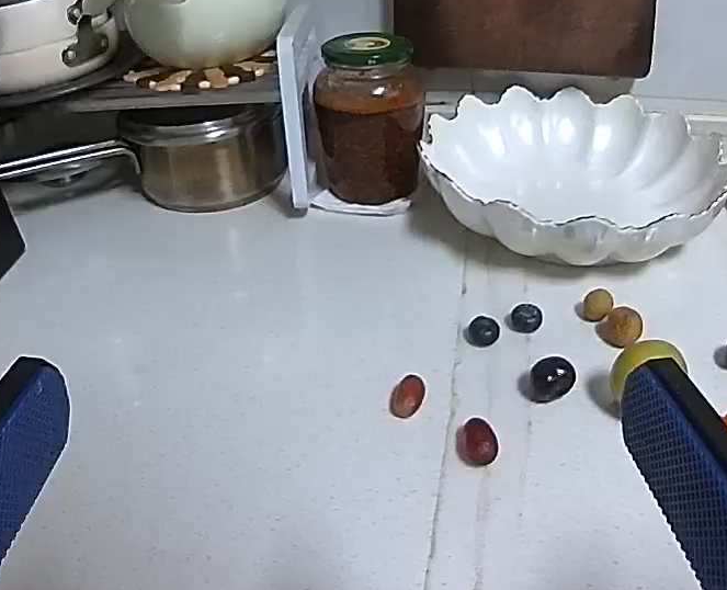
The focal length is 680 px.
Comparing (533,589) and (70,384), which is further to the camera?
(70,384)

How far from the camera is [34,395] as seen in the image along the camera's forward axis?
9.7 centimetres

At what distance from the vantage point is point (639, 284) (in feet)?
1.645

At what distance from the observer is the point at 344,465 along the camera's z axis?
14.99 inches

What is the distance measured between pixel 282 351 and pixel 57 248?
0.269 metres

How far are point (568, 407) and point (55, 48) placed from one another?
0.525m

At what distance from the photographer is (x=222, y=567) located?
324 millimetres

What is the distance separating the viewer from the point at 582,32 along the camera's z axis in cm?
61.0

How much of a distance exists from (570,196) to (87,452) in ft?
1.537

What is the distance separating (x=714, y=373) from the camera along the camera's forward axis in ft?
1.356

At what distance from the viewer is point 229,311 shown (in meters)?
0.505

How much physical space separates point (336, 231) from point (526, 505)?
1.050 ft

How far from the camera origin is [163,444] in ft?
1.295

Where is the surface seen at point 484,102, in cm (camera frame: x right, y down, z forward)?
(12.3, -19.1, 65.2)

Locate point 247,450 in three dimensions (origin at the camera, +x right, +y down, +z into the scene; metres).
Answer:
(-0.068, 0.094, 0.392)

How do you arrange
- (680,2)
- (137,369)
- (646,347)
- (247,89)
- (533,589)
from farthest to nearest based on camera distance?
(680,2) → (247,89) → (137,369) → (646,347) → (533,589)

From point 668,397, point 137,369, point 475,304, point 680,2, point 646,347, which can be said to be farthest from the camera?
point 680,2

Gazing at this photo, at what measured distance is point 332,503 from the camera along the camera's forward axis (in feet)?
1.175

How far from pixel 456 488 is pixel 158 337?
0.244 m

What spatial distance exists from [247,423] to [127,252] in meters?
0.248

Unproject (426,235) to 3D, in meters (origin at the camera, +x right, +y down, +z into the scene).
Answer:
(0.054, -0.051, 0.583)

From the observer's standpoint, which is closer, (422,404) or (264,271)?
(422,404)

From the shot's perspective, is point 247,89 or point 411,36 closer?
point 247,89
